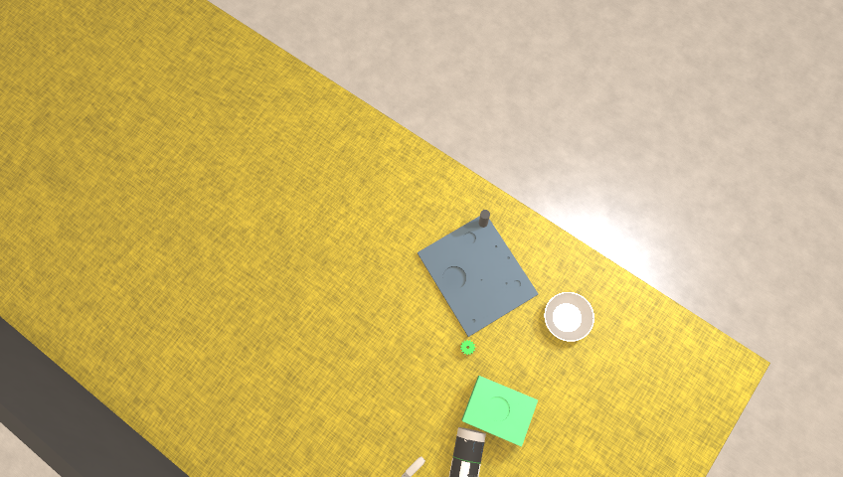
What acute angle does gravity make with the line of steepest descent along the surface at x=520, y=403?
90 degrees.
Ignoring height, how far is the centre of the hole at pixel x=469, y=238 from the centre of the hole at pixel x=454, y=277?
89 millimetres.
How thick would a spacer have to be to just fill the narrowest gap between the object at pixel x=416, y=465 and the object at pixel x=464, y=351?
210 millimetres.
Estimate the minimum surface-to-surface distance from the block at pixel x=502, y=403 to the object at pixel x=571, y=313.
125 millimetres.
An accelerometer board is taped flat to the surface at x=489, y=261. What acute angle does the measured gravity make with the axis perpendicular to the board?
0 degrees.
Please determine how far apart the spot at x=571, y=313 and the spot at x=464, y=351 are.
228 millimetres.
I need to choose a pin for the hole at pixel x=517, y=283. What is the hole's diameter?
16 millimetres.
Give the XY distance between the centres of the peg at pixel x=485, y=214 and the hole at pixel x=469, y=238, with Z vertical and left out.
44 millimetres.
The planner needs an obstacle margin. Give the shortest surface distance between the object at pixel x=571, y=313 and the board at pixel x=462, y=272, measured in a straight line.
29 millimetres.
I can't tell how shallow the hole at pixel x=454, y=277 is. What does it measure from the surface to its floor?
7 millimetres.
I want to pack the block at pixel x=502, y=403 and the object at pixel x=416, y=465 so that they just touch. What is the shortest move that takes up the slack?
103 millimetres.
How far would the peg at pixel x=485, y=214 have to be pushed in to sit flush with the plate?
64 millimetres.
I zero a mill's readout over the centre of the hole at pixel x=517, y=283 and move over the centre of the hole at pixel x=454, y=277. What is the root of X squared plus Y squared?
128 millimetres.
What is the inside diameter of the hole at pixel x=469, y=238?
26 millimetres.
